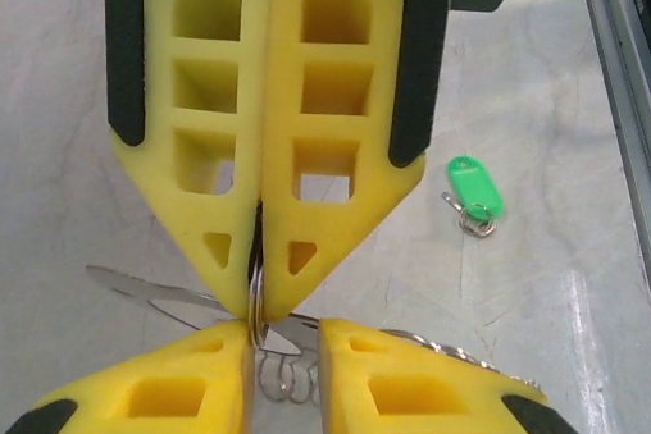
| the green key near (472, 191) left/right from fingers | Right by 4.4 inches. |
| the green key near (472, 191) distance from viewpoint | 11.7 inches. |
